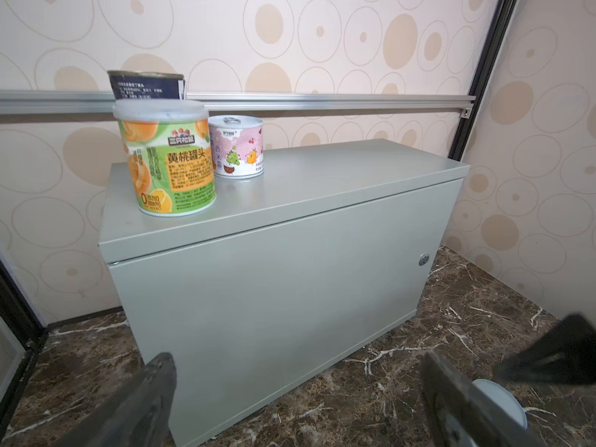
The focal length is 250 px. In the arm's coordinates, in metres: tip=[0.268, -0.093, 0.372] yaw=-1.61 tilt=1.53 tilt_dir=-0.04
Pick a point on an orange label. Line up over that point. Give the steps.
Orange label: at (191, 174)
Going straight down, the gripper lands: below the image
Error right in the image ~ -0.094 m
Error up in the image ~ 0.161 m
Image right, in the arm's axes = (cos(yaw), sin(yaw)) = (cos(-1.61), sin(-1.61)) = (-0.039, -0.999)
Image up, in the arm's axes = (-sin(yaw), cos(yaw)) = (0.999, -0.039)
Move = error right * image right + error up * image up = -0.094 * (-0.039, -0.999) + 0.161 * (0.999, -0.039) = (0.165, 0.088) m
Goal = tip + move = (0.268, -0.093) + (0.165, 0.088) = (0.433, -0.005) m
Length of the move = sqrt(0.165**2 + 0.088**2) = 0.187 m
Already lined up (within 0.02 m)? 0.187 >= 0.02, so no
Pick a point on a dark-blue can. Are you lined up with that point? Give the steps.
Dark-blue can: at (131, 84)
Going straight down, the gripper lands: below the image
Error right in the image ~ -0.167 m
Error up in the image ~ 0.224 m
Image right, in the arm's axes = (cos(yaw), sin(yaw)) = (cos(-1.61), sin(-1.61)) = (-0.039, -0.999)
Image up, in the arm's axes = (-sin(yaw), cos(yaw)) = (0.999, -0.039)
Move = error right * image right + error up * image up = -0.167 * (-0.039, -0.999) + 0.224 * (0.999, -0.039) = (0.230, 0.158) m
Goal = tip + move = (0.268, -0.093) + (0.230, 0.158) = (0.498, 0.065) m
Length of the move = sqrt(0.230**2 + 0.158**2) = 0.279 m
Lined up (within 0.02 m)? 0.279 >= 0.02, so no
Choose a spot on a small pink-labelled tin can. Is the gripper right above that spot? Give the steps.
Small pink-labelled tin can: at (235, 131)
Going straight down, the gripper lands: below the image
Error right in the image ~ -0.072 m
Error up in the image ~ 0.253 m
Image right, in the arm's axes = (cos(yaw), sin(yaw)) = (cos(-1.61), sin(-1.61)) = (-0.039, -0.999)
Image up, in the arm's axes = (-sin(yaw), cos(yaw)) = (0.999, -0.039)
Move = error right * image right + error up * image up = -0.072 * (-0.039, -0.999) + 0.253 * (0.999, -0.039) = (0.256, 0.062) m
Goal = tip + move = (0.268, -0.093) + (0.256, 0.062) = (0.524, -0.031) m
Length of the move = sqrt(0.256**2 + 0.062**2) = 0.263 m
Lined up (within 0.02 m)? 0.263 >= 0.02, so no
